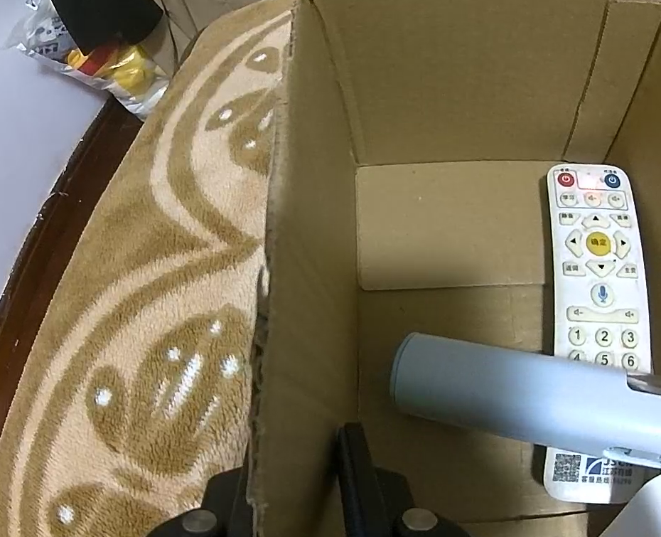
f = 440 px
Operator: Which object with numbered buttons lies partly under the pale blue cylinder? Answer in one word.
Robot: Remote
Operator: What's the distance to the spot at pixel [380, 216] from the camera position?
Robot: 8.2 in, roughly.
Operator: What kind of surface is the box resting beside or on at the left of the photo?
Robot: A brown and beige patterned rug
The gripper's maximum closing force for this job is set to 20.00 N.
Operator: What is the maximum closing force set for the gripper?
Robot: 20.00 N
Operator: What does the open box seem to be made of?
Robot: It seems to be made of brown cardboard.
